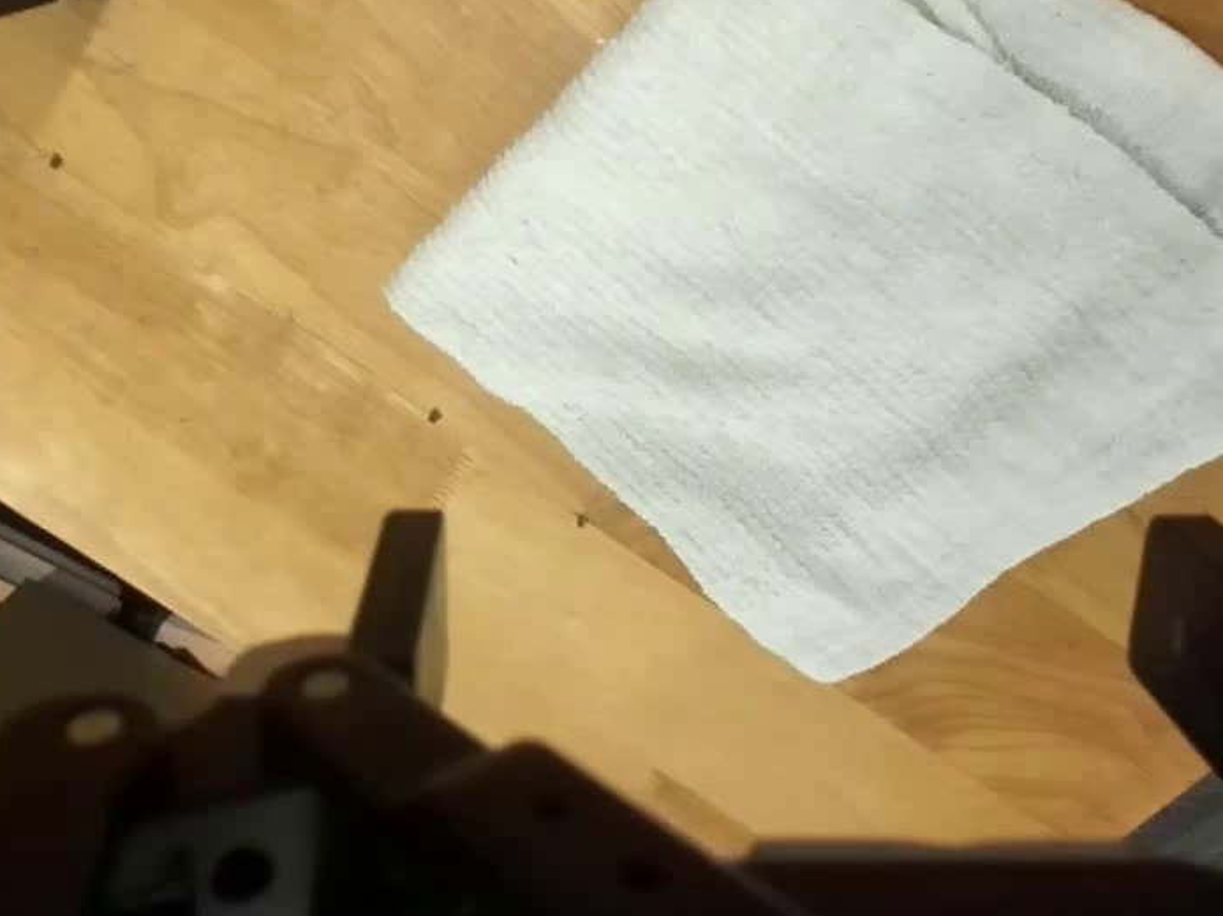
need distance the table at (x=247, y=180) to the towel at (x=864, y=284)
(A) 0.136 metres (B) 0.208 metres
B

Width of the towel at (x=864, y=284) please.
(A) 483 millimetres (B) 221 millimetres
B

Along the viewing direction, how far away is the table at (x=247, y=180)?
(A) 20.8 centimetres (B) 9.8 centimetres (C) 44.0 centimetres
C

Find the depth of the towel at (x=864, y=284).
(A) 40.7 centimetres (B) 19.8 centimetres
A

